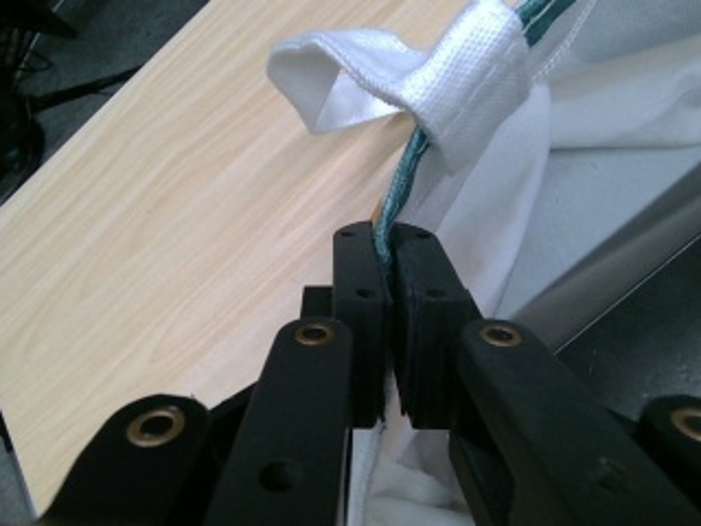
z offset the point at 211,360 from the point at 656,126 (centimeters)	6.0
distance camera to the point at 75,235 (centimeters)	30.8
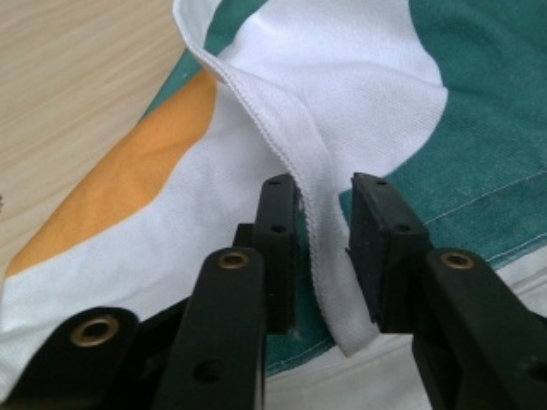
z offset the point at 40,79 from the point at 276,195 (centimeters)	16.4
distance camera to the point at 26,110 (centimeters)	25.6
